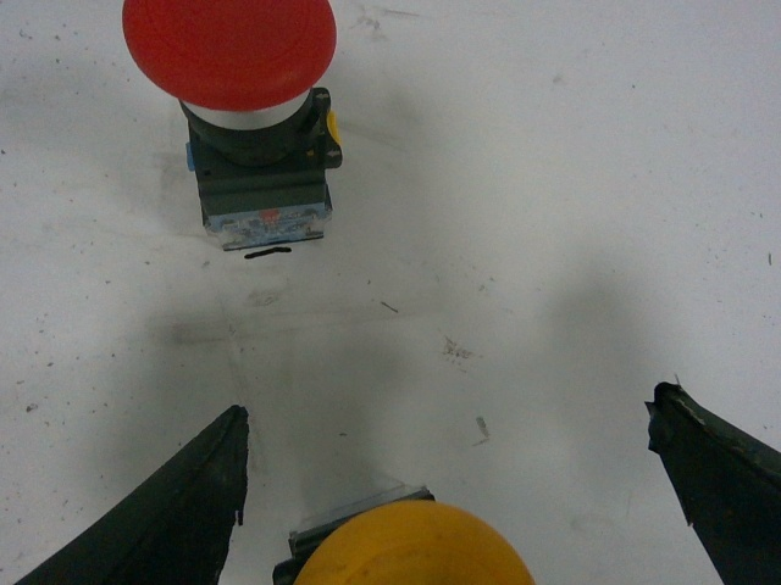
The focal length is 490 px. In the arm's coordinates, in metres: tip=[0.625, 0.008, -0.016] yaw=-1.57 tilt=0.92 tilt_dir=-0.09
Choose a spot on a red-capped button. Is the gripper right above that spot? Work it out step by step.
Red-capped button: at (237, 55)
Where the gripper would land: (396, 435)
Error right in the image ≈ -0.042 m
Error up in the image ≈ 0.058 m
Image right, in the arm's axes = (cos(yaw), sin(yaw)) = (cos(-1.57), sin(-1.57)) = (0.001, -1.000)
Image up, in the arm's axes = (-sin(yaw), cos(yaw)) = (1.000, 0.001)
Move = error right × image right + error up × image up = -0.042 × (0.001, -1.000) + 0.058 × (1.000, 0.001) = (0.058, 0.042) m
Target = tip + move = (0.625, 0.008) + (0.058, 0.042) = (0.683, 0.050) m
Length of the move = √(0.058² + 0.042²) = 0.072 m
Lined up (within 0.02 m)? 0.072 ≥ 0.02, so no
